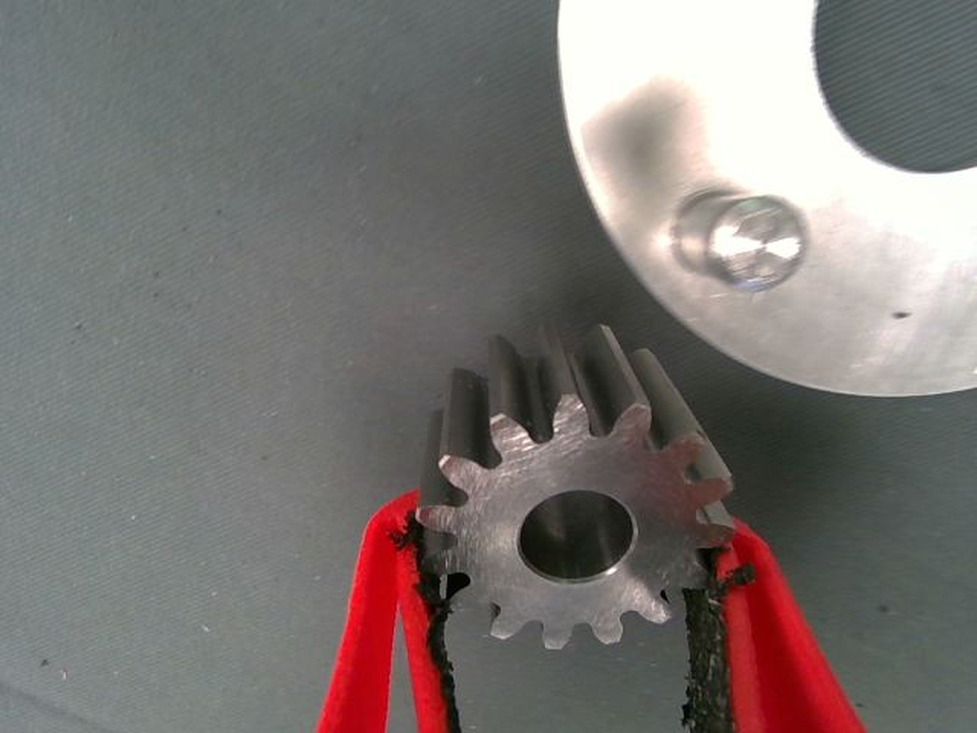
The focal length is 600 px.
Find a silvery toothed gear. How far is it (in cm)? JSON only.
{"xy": [574, 484], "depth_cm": 7.5}
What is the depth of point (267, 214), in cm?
11.9
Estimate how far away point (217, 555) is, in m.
0.143
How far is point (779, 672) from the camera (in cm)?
6.7
